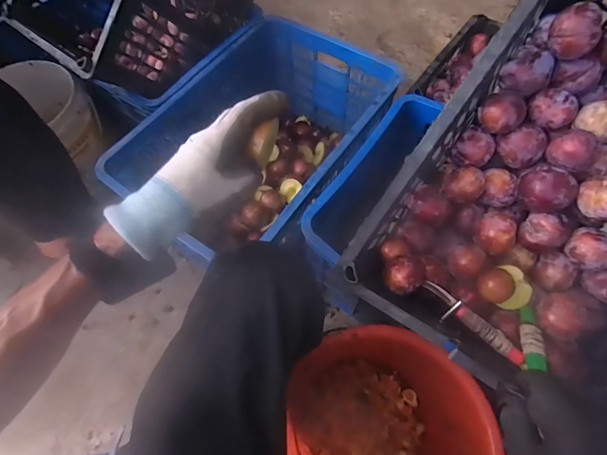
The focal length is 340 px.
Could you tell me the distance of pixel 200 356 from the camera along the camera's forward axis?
1.121 ft

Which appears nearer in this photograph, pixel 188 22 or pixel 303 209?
pixel 303 209

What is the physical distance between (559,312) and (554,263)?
8.1 centimetres

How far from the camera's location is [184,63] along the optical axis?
2.661 feet

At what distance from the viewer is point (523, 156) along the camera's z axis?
47.2 cm

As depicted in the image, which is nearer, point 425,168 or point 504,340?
point 504,340

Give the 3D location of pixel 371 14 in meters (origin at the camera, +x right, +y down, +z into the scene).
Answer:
(0.272, -0.853, 1.335)

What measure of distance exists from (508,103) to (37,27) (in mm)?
1128

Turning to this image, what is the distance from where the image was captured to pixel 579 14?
1.316 feet

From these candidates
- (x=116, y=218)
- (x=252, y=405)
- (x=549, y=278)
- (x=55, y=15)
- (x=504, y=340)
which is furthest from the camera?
(x=55, y=15)

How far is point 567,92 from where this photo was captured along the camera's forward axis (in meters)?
0.455

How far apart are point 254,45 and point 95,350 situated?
2.685 ft

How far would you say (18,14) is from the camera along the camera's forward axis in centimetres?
80.7

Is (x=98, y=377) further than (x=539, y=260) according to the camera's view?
Yes

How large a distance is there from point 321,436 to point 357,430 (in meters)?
0.070

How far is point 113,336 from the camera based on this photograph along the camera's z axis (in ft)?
2.656

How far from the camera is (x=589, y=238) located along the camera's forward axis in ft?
1.474

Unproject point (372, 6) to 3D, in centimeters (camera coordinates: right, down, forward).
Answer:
(28.1, -90.4, 136.0)

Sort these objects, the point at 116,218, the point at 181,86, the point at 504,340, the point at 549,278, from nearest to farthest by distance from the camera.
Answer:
the point at 116,218 → the point at 504,340 → the point at 549,278 → the point at 181,86

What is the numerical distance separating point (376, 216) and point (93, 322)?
748 millimetres

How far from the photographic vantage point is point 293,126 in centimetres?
102.3

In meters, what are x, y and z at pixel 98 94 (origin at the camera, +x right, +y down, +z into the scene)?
(-0.516, -0.336, 0.843)

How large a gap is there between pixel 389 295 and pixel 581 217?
0.963 feet
